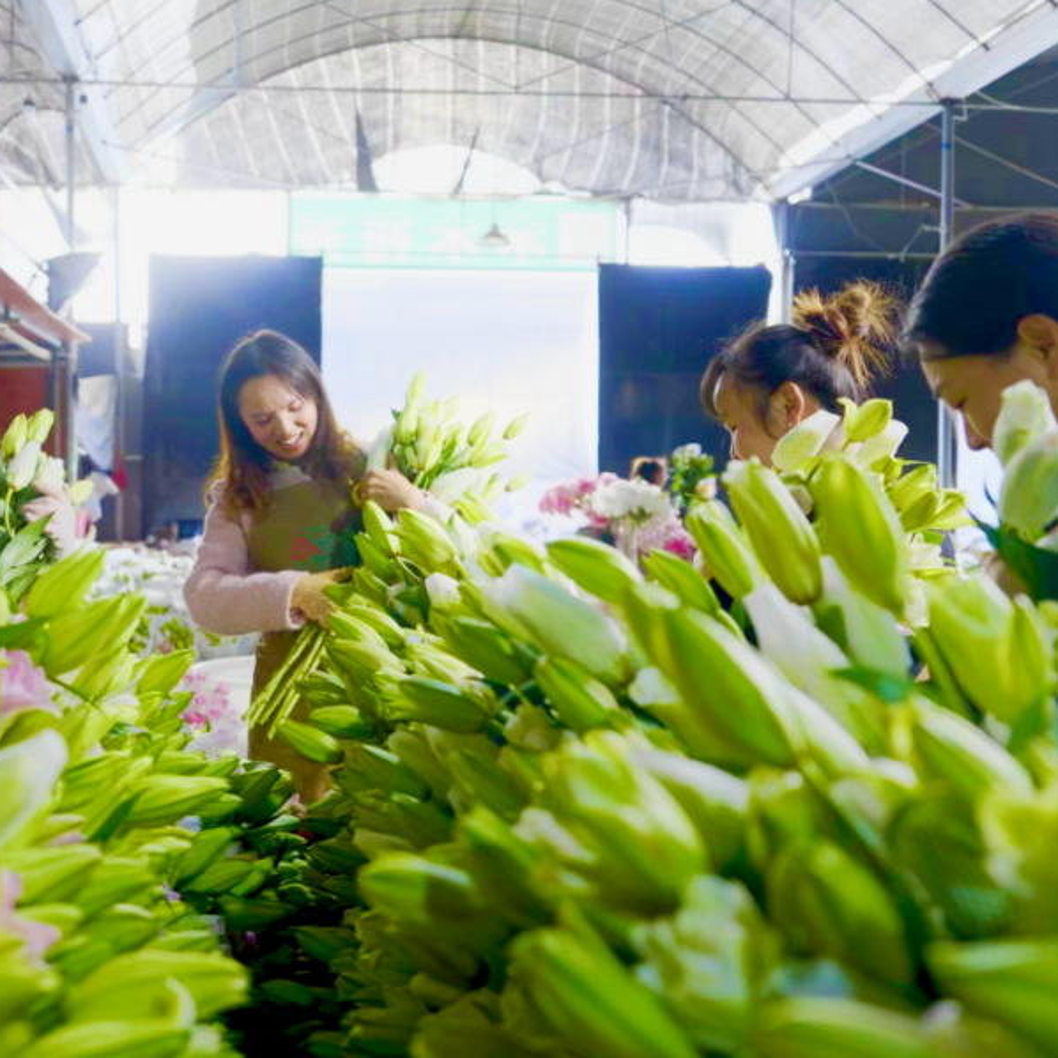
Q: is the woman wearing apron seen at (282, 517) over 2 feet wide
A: No.
